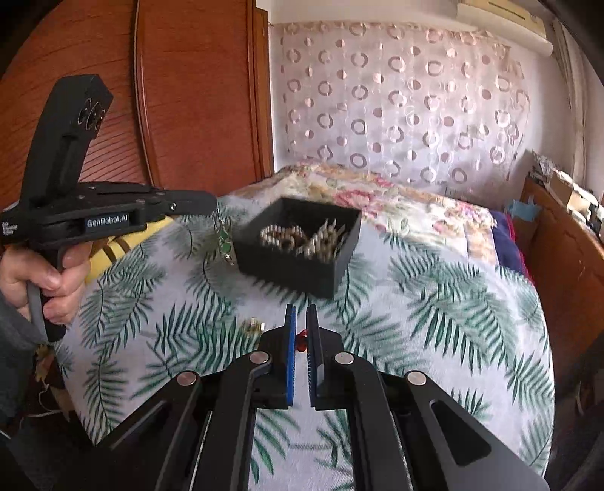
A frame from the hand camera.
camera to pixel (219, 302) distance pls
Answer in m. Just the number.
0.260
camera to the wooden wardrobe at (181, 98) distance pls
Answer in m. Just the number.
0.743
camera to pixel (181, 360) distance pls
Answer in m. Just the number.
0.195
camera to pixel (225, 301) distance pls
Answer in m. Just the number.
0.261
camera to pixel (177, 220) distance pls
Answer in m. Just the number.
0.433
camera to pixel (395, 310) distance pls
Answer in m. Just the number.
0.240
